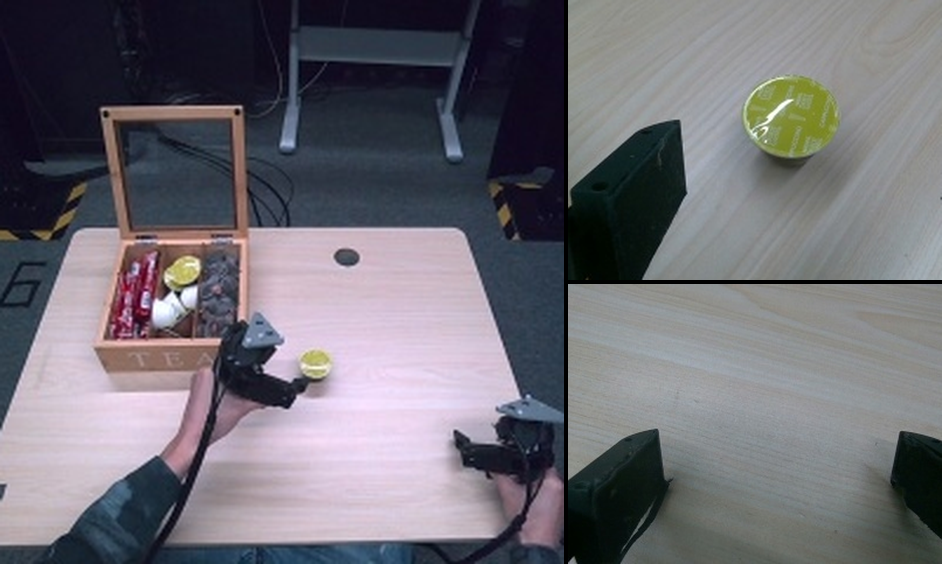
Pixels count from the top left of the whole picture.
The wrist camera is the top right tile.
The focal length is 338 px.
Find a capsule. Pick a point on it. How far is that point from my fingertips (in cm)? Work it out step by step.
Where the fingertips would meet: pixel (814, 145), depth ~ 11.4 cm
Capsule: pixel (790, 117), depth ~ 18.4 cm
Ahead = object depth - fingertip depth = 18.4 - 11.4 = 7.0 cm
Right of the fingertips ~ -0.7 cm
Down from the fingertips ~ -1.1 cm
Total distance = sqrt(ahead**2 + right**2 + down**2) = sqrt(7.0**2 + (-0.7)**2 + (-1.1)**2) = 7.1 cm
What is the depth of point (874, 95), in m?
0.237
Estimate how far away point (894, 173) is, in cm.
20.5
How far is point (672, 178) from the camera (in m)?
0.090
